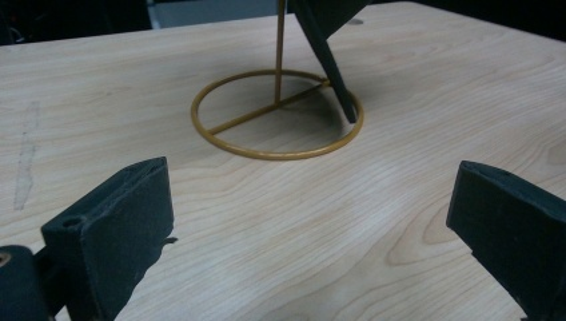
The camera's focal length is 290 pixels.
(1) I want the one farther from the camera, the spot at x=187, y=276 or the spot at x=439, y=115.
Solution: The spot at x=439, y=115.
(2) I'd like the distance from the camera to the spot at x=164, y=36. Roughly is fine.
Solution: Approximately 43 cm.
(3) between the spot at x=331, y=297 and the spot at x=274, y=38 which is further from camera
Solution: The spot at x=274, y=38.
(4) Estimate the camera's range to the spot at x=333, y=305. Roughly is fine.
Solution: Approximately 14 cm.
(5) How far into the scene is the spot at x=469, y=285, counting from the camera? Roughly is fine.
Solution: Approximately 15 cm.
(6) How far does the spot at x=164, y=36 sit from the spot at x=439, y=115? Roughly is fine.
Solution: Approximately 39 cm.
